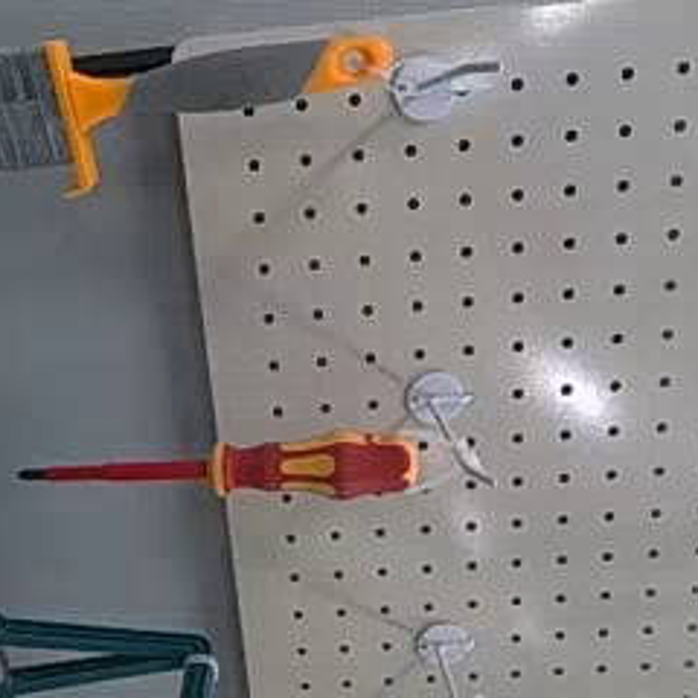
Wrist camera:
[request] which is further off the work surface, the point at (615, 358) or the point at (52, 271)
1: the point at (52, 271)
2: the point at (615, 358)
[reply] 2
